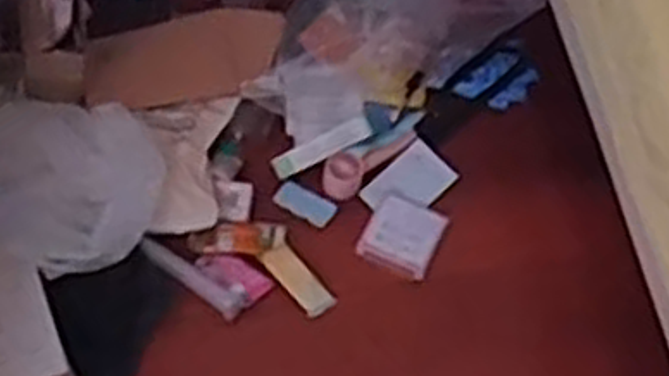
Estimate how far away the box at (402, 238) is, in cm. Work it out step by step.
Edge pixels: (367, 222), (435, 253)
Physical size ≈ 10.2 cm
Apparent size = √((435 - 367)² + (253 - 222)²) = 75 px
Focal length ≈ 1120 px
Depth = focal length × physical size / apparent size = 1120 × 10.2 / 75 = 152.3 cm
